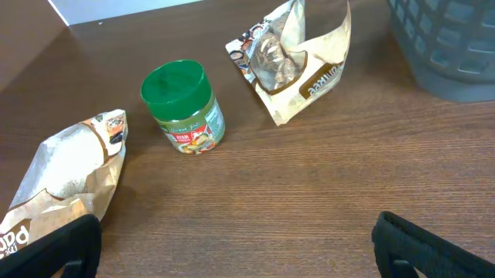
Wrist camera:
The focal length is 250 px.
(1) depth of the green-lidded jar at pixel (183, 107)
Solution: Its depth is about 23.2 cm.
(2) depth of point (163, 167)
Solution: Its depth is about 28.8 cm.
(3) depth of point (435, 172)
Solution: Its depth is about 22.3 cm.
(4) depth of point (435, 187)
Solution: Its depth is about 21.5 cm.
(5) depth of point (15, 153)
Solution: Its depth is about 35.6 cm.
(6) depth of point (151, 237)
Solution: Its depth is about 23.7 cm.
